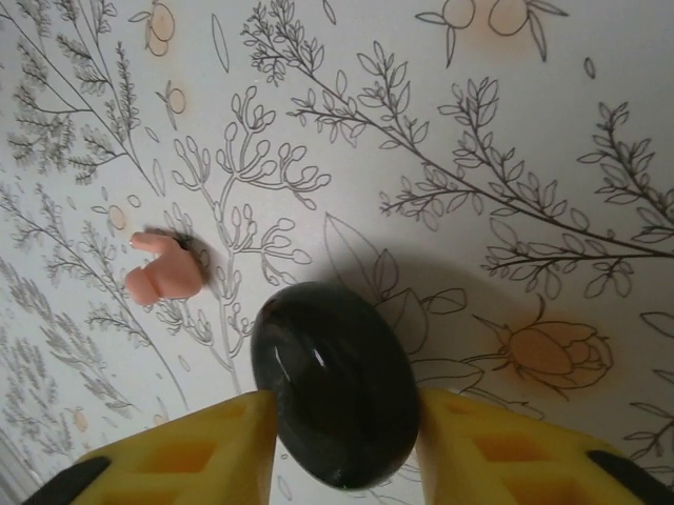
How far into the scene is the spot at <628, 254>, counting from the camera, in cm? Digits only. 7.5
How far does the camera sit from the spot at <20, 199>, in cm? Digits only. 17.8
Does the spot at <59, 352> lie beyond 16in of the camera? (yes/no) No
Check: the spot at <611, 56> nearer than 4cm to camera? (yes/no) No
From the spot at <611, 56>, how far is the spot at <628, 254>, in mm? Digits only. 35
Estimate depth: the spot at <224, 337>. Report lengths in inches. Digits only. 5.4
